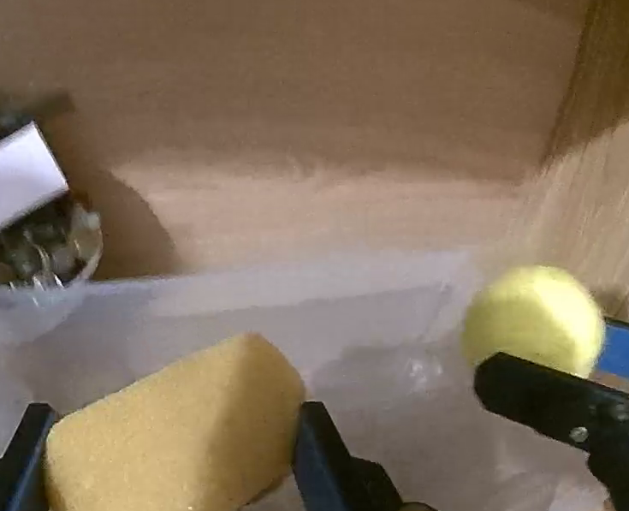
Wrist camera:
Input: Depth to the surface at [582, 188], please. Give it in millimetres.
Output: approx. 446 millimetres
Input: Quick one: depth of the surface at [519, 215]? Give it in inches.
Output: approx. 20.2 inches
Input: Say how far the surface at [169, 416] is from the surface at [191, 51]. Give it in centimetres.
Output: approx. 24.2 centimetres
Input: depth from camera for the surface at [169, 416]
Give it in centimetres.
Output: approx. 10.3 centimetres
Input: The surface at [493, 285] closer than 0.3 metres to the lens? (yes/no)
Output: yes
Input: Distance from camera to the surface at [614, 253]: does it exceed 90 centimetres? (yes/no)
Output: no
